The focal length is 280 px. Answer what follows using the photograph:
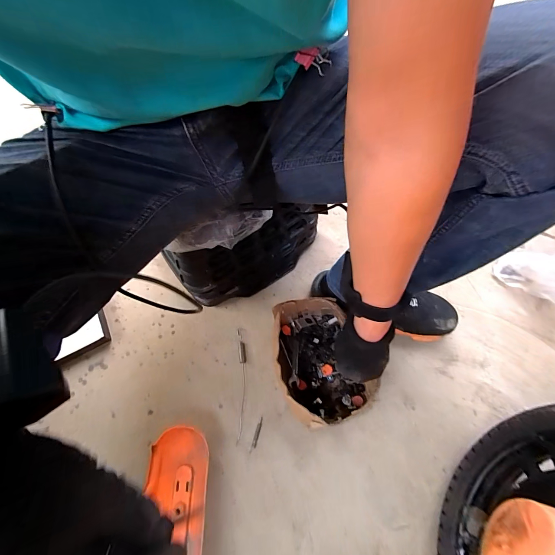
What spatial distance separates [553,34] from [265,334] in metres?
0.530

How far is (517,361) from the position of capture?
1.783ft

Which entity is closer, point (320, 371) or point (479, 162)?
point (479, 162)

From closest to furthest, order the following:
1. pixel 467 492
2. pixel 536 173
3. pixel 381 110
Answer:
pixel 381 110 < pixel 536 173 < pixel 467 492

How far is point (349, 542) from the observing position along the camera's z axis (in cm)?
44.8

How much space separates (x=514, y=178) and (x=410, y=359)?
40.2 centimetres

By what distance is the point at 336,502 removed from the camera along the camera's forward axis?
469mm

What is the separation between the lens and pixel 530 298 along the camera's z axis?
1.930 feet

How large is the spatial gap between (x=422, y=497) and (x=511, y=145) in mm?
523

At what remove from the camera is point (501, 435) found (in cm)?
41.6

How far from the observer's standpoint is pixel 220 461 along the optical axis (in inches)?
19.77

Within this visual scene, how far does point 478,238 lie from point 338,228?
371mm

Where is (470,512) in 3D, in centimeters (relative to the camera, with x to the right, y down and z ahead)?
(27.9, 34.0, 41.2)

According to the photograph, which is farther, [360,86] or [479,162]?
[479,162]

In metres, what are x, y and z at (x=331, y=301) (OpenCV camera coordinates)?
(0.095, 0.042, 0.506)

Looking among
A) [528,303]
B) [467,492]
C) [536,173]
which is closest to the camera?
[536,173]

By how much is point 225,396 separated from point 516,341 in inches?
22.63

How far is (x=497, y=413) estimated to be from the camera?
1.654 feet

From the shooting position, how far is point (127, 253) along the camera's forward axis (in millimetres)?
318

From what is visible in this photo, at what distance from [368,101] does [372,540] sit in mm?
595

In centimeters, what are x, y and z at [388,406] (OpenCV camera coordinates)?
(20.2, 23.6, 52.0)

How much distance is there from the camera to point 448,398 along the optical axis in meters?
0.516

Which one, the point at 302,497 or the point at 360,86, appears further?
the point at 302,497
